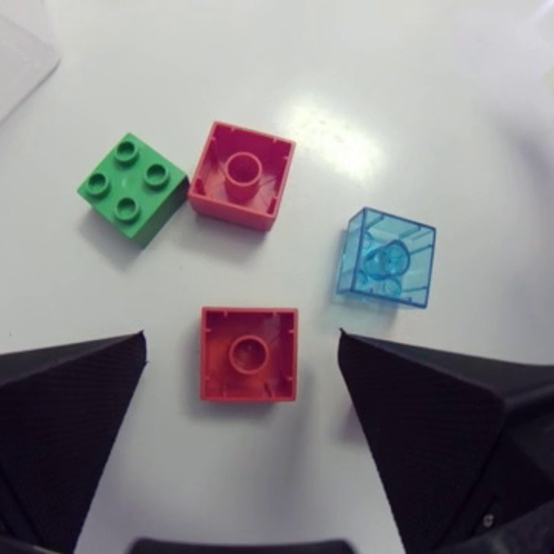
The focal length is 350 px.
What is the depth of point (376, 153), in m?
0.15
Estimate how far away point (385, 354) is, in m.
0.08
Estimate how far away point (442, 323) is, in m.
0.14
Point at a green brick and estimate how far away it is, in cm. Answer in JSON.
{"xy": [134, 190], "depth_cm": 12.2}
